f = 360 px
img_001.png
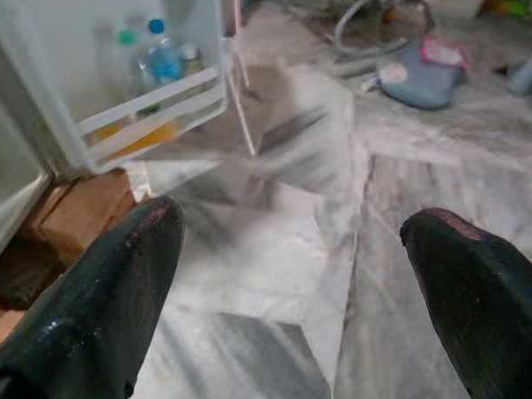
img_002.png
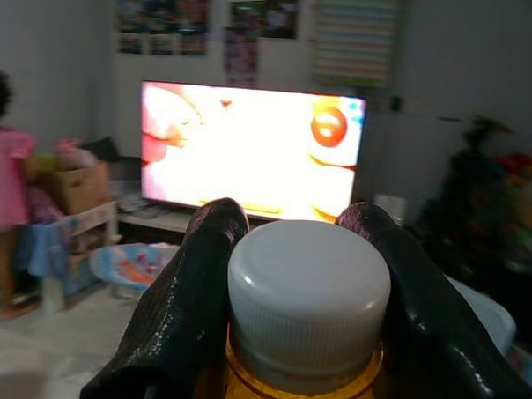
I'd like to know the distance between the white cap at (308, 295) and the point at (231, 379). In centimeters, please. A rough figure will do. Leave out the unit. 2
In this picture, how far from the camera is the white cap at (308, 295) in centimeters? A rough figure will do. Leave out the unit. 6
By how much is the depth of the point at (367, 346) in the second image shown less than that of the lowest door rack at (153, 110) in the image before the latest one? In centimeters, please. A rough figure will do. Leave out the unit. 69
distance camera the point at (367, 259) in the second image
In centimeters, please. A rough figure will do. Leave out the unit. 7
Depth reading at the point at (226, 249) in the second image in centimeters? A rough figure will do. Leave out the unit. 7
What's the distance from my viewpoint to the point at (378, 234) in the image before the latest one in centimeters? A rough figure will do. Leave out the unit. 99
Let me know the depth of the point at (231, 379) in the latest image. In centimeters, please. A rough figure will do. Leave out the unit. 6
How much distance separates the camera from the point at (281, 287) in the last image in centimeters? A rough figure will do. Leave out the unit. 6
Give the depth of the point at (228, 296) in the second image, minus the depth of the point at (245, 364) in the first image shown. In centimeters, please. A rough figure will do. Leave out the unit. -71
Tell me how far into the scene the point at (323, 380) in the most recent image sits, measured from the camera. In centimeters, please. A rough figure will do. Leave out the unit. 6
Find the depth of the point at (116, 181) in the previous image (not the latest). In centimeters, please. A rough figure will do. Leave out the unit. 83
